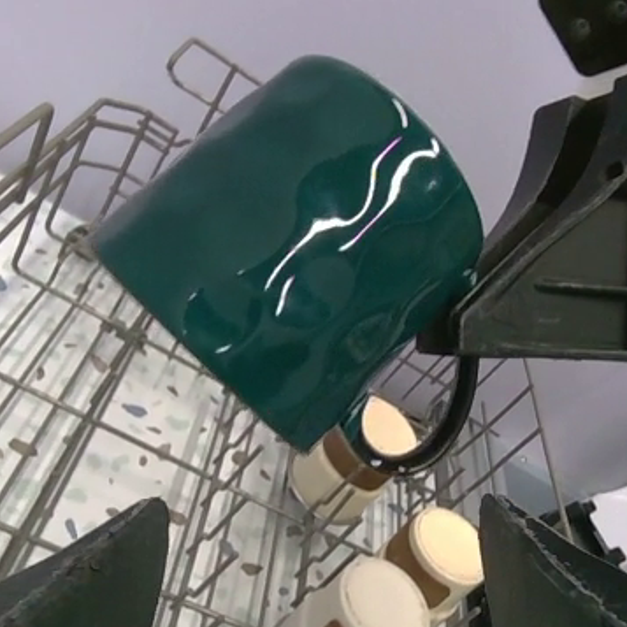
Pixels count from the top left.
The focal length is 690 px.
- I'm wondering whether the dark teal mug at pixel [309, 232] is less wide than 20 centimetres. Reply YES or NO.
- YES
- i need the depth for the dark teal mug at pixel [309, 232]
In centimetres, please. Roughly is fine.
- 16 centimetres
